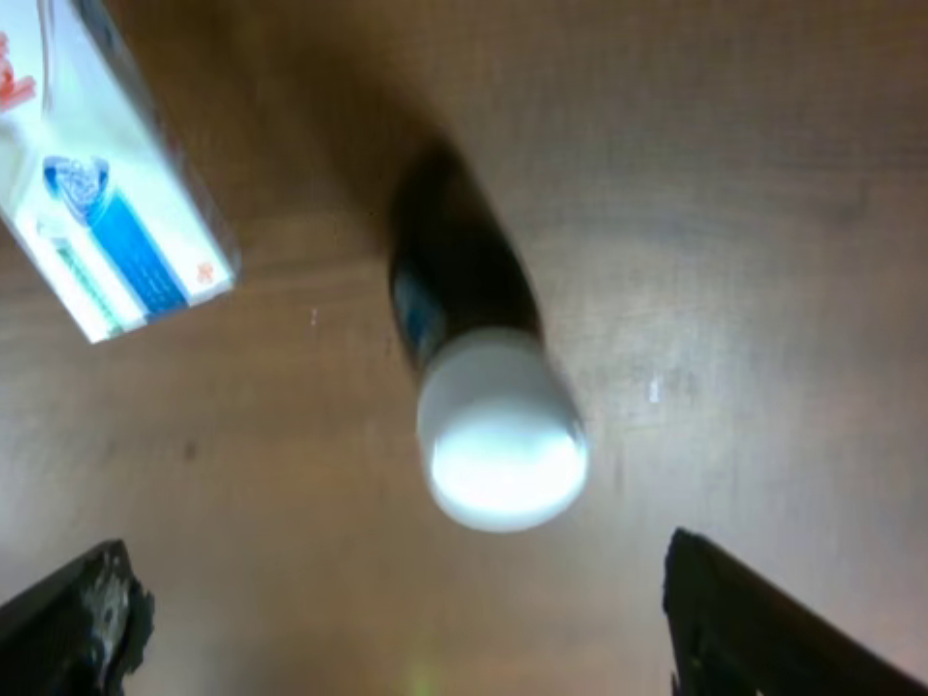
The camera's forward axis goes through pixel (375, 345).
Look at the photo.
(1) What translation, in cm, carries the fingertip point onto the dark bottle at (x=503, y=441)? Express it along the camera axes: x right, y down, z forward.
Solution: (2.2, -1.9, 1.1)
